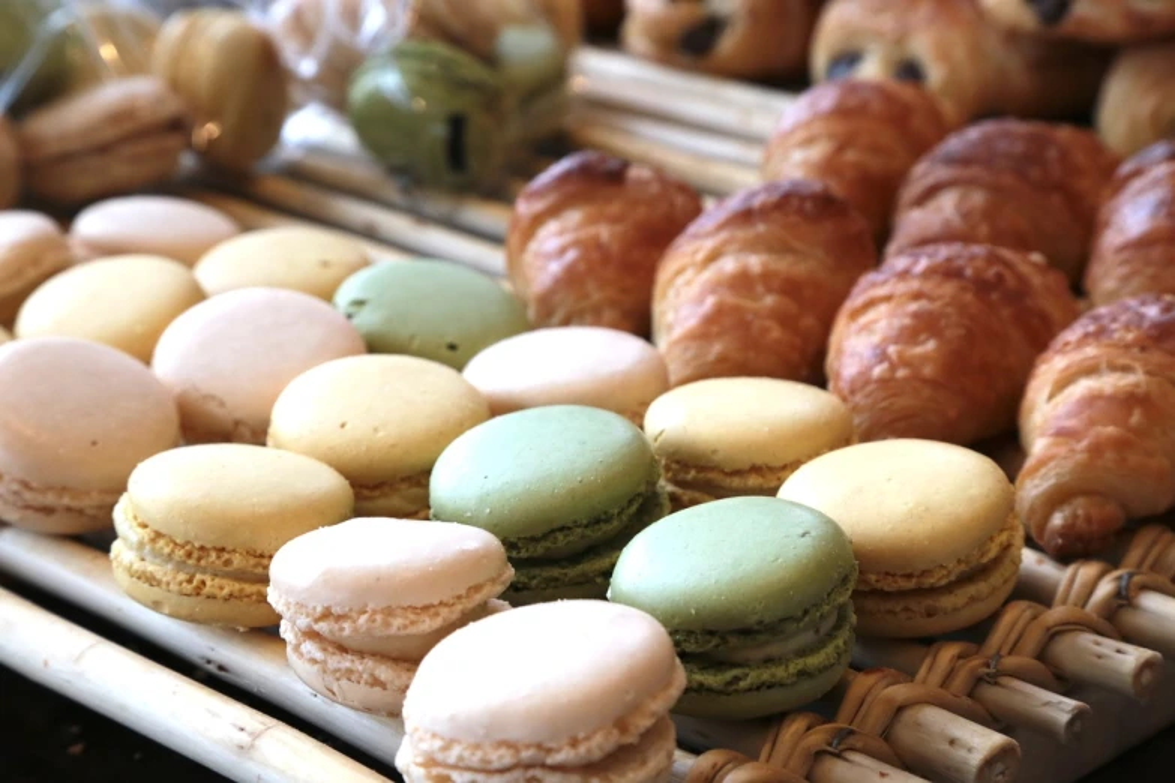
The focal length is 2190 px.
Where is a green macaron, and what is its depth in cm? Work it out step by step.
Location: (746, 602)
Endpoints: (647, 530), (842, 671)
Size in pixels = sqrt((842 - 647)**2 + (671 - 530)**2) = 241 px
Actual size ~ 4.4 cm
Depth = focal length * actual size / size in pixels = 2190 * 4.4 / 241 = 40.0 cm
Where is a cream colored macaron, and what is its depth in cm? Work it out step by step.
Location: (380, 602)
Endpoints: (287, 641), (503, 548)
Size in pixels = sqrt((503 - 287)**2 + (641 - 548)**2) = 235 px
Actual size ~ 4.3 cm
Depth = focal length * actual size / size in pixels = 2190 * 4.3 / 235 = 40.1 cm
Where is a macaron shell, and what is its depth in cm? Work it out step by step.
Location: (387, 566)
Endpoints: (270, 572), (504, 557)
Size in pixels = sqrt((504 - 270)**2 + (572 - 557)**2) = 234 px
Actual size ~ 4.3 cm
Depth = focal length * actual size / size in pixels = 2190 * 4.3 / 234 = 40.2 cm
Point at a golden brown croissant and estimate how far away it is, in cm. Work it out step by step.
Location: (946, 339)
Endpoints: (841, 396), (1063, 276)
Size in pixels = sqrt((1063 - 841)**2 + (396 - 276)**2) = 252 px
Actual size ~ 5.7 cm
Depth = focal length * actual size / size in pixels = 2190 * 5.7 / 252 = 49.5 cm
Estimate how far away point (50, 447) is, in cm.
46.5
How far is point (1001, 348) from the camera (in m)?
0.494
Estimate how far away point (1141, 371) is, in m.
0.462
